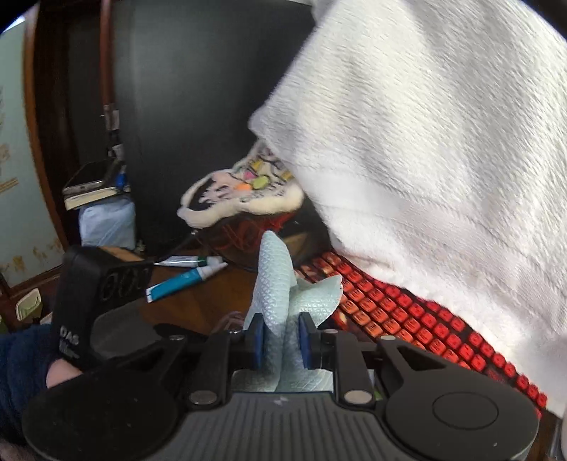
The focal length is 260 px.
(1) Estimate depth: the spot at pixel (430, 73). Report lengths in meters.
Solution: Roughly 0.175 metres.
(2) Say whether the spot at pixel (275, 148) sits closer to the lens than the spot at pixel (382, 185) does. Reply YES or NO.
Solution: NO
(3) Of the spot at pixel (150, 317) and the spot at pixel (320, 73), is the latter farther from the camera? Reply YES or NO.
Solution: NO
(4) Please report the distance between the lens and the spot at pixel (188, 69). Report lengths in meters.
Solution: Depth: 0.264 metres.
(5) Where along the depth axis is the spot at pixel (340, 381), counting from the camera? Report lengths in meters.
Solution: About 0.063 metres.
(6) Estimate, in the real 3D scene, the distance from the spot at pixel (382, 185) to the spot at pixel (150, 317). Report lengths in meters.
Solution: Around 0.300 metres.
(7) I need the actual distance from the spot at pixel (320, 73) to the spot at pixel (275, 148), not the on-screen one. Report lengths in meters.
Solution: I get 0.106 metres.
